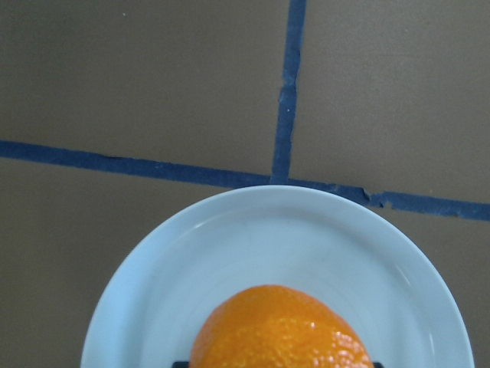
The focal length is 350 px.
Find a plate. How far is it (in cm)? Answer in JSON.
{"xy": [308, 241], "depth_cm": 19.5}
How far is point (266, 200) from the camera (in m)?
0.191
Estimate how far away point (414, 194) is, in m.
0.205
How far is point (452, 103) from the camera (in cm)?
21.1
